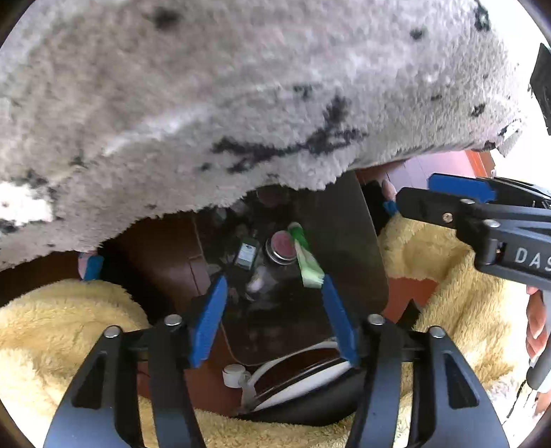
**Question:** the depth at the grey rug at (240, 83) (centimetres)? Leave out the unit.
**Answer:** 6.5

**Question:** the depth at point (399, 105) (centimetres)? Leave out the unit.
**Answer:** 10.0

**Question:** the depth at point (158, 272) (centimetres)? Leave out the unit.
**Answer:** 36.6

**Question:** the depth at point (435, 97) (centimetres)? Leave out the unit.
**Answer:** 9.4

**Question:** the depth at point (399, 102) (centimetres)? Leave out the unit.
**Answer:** 9.7

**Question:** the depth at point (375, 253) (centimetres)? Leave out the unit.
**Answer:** 24.0

